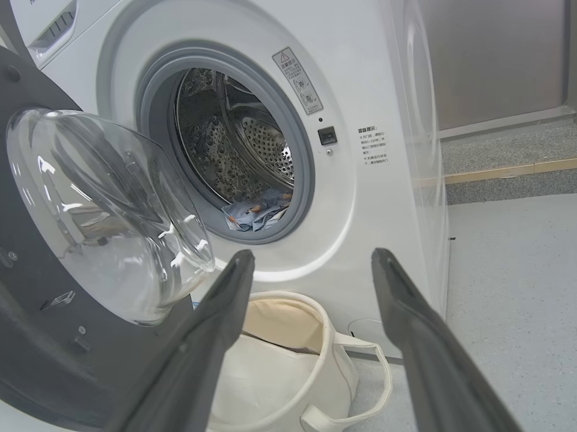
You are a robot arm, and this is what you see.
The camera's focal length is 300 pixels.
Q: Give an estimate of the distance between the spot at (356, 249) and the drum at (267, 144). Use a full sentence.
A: Going straight from the spot at (356, 249) to the drum at (267, 144) covers 501 mm.
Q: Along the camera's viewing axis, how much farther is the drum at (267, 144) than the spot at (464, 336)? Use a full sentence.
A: From the camera, the drum at (267, 144) is more distant than the spot at (464, 336) by 284 mm.
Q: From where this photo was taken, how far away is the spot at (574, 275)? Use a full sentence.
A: In camera coordinates, the spot at (574, 275) has a depth of 588 mm.
